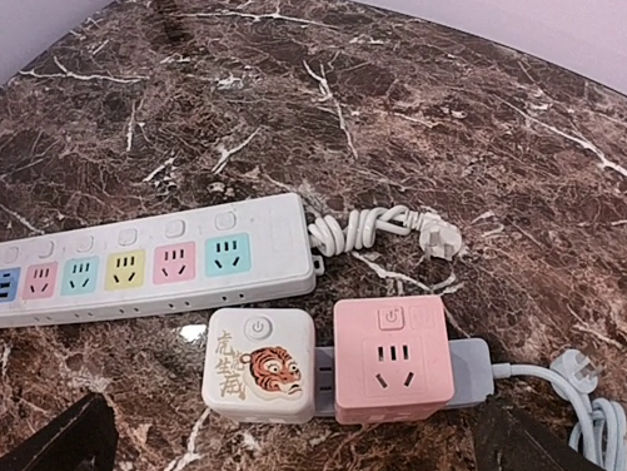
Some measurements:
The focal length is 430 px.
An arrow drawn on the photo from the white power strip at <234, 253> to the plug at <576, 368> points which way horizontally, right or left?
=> Right
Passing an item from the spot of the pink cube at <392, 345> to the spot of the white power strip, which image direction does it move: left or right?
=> Left
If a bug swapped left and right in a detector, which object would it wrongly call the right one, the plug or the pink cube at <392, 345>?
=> The pink cube
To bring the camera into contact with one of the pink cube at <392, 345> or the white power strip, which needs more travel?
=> The white power strip
